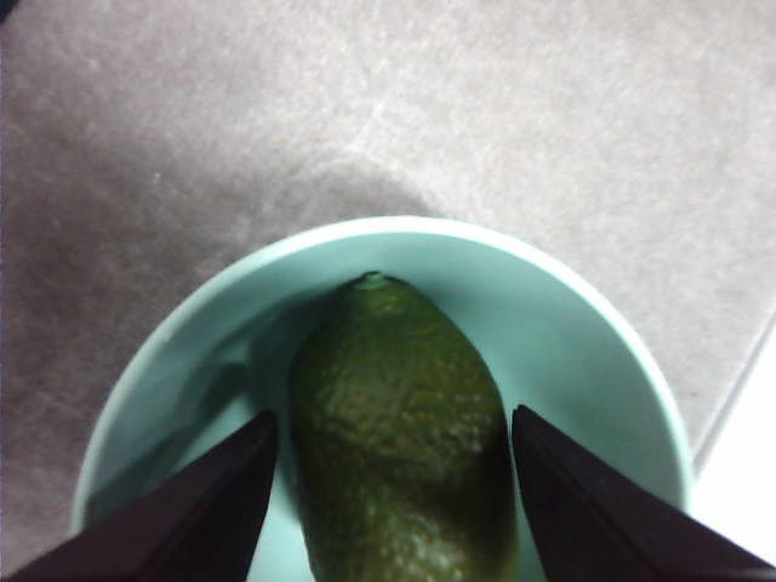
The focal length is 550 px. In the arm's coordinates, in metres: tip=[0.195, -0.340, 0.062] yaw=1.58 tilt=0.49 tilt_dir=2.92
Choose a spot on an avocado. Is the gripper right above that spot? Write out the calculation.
Avocado: at (400, 438)
Spot straight below the gripper: (401, 424)
Error right in the picture ≈ -0.003 m
Error up in the picture ≈ 0.000 m
Picture right, in the arm's axes = (cos(yaw), sin(yaw)) = (cos(1.58), sin(1.58)) = (-0.009, 1.000)
Picture up, in the arm's axes = (-sin(yaw), cos(yaw)) = (-1.000, -0.009)
Move = error right × picture right + error up × picture up = -0.003 × (-0.009, 1.000) + 0.000 × (-1.000, -0.009) = (0.000, -0.003) m
Goal = tip + move = (0.195, -0.340) + (0.000, -0.003) = (0.195, -0.343) m
Distance to move = √(0.000² + (-0.003)²) = 0.003 m
Lined up (within 0.02 m)? 0.003 < 0.02, so yes
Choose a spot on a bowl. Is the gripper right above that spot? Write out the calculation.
Bowl: at (183, 365)
Spot straight below the gripper: (401, 424)
Error right in the picture ≈ -0.045 m
Error up in the picture ≈ 0.013 m
Picture right, in the arm's axes = (cos(yaw), sin(yaw)) = (cos(1.58), sin(1.58)) = (-0.009, 1.000)
Picture up, in the arm's axes = (-sin(yaw), cos(yaw)) = (-1.000, -0.009)
Move = error right × picture right + error up × picture up = -0.045 × (-0.009, 1.000) + 0.013 × (-1.000, -0.009) = (-0.013, -0.045) m
Goal = tip + move = (0.195, -0.340) + (-0.013, -0.045) = (0.182, -0.385) m
Distance to move = √((-0.013)² + (-0.045)²) = 0.047 m
Lined up (within 0.02 m)? 0.047 ≥ 0.02, so no
